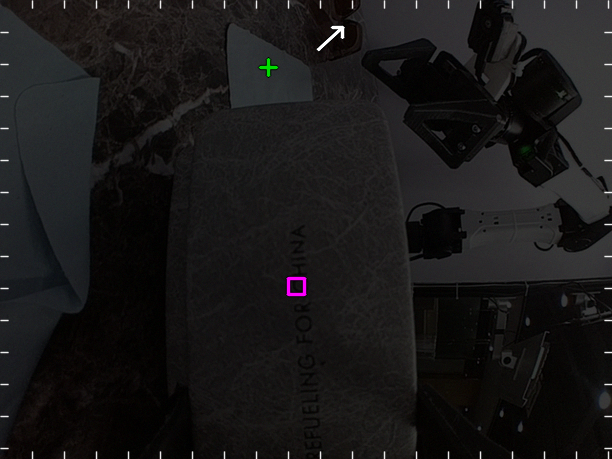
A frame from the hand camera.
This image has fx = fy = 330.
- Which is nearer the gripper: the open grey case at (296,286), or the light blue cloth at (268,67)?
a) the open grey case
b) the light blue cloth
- a)
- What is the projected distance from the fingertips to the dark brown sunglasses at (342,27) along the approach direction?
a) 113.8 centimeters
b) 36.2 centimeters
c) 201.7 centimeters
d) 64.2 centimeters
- b)
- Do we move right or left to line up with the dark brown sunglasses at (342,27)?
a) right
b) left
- a)
